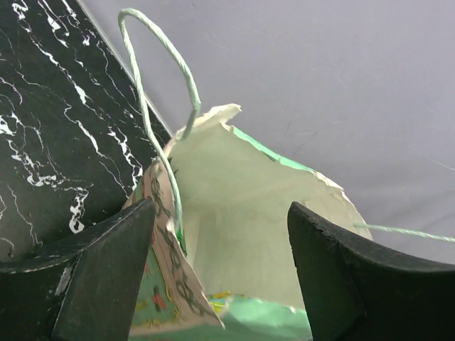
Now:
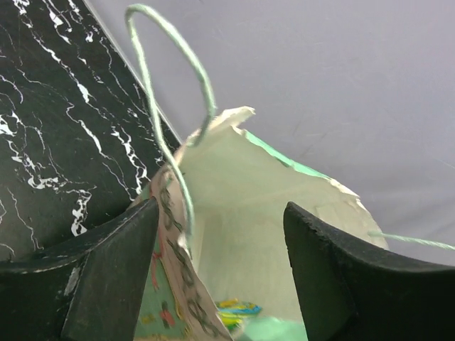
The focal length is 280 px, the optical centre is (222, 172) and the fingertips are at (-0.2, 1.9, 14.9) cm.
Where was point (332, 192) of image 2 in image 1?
[318, 185]
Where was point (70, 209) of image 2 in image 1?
[67, 206]
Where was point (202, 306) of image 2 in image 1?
[188, 285]
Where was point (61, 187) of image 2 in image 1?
[59, 184]
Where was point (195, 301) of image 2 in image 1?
[182, 281]
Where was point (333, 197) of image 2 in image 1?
[320, 190]
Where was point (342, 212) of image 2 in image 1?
[328, 204]
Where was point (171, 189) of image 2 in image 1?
[160, 179]
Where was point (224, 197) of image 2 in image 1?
[217, 194]
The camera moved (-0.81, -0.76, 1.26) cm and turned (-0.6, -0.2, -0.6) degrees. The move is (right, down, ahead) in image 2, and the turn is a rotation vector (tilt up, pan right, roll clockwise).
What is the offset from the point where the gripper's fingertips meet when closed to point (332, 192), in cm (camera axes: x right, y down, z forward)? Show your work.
Match in image 1: (318, 185)
Lens distortion: small
Corrected for the turn = (318, 185) rotated by (0.6, 0.2, 0.6) degrees = (319, 183)
Parallax in x = 319 - 332 = -13 px
Pixels from centre = 319 - 222 = 97 px
Depth = (focal length * move right - pixels from centre * move ahead) / parallax = (280 * (-0.81) - 97 * 1.26) / (-13) = (-226.8 - 122.22) / (-13) = -349.02 / (-13) = 26.8 cm
Right of the camera = (x - centre x) * depth / focal length = (332 - 222) * 26.8 / 280 = 10.5 cm
Down from the camera = (y - centre y) * depth / focal length = (192 - 172) * 26.8 / 280 = 1.9 cm
Offset = (right, down, depth) - fingertips = (10.5, 1.9, 26.8) - (-0.2, 1.9, 14.9) = (10.7, 0.0, 11.9) cm
Between the fingers? no
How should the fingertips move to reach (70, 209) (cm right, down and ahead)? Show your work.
Match in image 1: (67, 206)
Lens distortion: small
Corrected for the turn = (67, 206) rotated by (0.6, 0.2, 0.6) degrees = (68, 201)
Parallax in y = 201 - 209 = -8 px, too small to triangulate
Depth: about 32.1 cm
Right of the camera: about -17.6 cm
Down from the camera: about 4.3 cm
Offset = (right, down, depth) - fingertips = (-17.6, 4.3, 32.1) - (-0.2, 1.9, 14.9) = (-17.4, 2.4, 17.2) cm
Between the fingers? no
